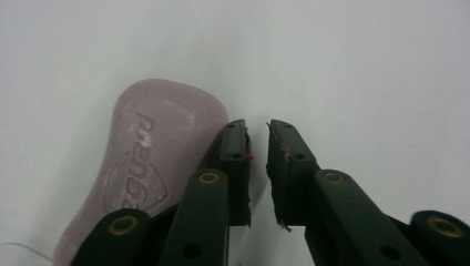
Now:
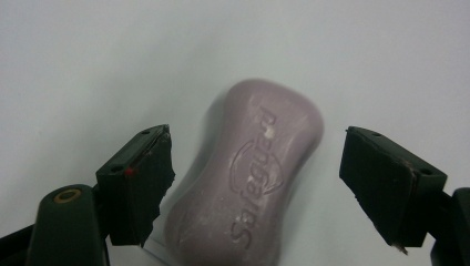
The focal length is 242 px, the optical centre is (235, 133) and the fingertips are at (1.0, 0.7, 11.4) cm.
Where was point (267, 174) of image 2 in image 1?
[145, 188]
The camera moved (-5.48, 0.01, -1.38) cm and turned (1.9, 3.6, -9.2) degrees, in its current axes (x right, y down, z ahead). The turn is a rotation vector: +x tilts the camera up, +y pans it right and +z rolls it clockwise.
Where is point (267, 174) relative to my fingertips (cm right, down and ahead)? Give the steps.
Same point in image 1: (145, 188)
Lens distortion: small
With the camera's turn undone = (145, 188) rotated by (-1.9, -3.6, 9.2) degrees = (118, 181)
Parallax in x = 118 − 267 = -149 px
Pixels from centre = 118 − 235 = -117 px
Depth = (focal length × move right − pixels from centre × move ahead) ÷ parallax = (242 × (-5.48) − (-117) × (-1.38)) ÷ (-149) = (-1326.16 − 161.46) ÷ (-149) = -1487.62 ÷ (-149) = 10.0 cm
Right of the camera = (x − centre x) × depth ÷ focal length = (267 − 235) × 10.0 ÷ 242 = 1.3 cm
Down from the camera = (y − centre y) × depth ÷ focal length = (174 − 133) × 10.0 ÷ 242 = 1.7 cm
From the fingertips = (right, down, depth) − fingertips = (1.3, 1.7, 10.0) − (1.0, 0.7, 11.4) = (0.3, 1.0, -1.4) cm
Would the fingertips close on that exact spot? yes
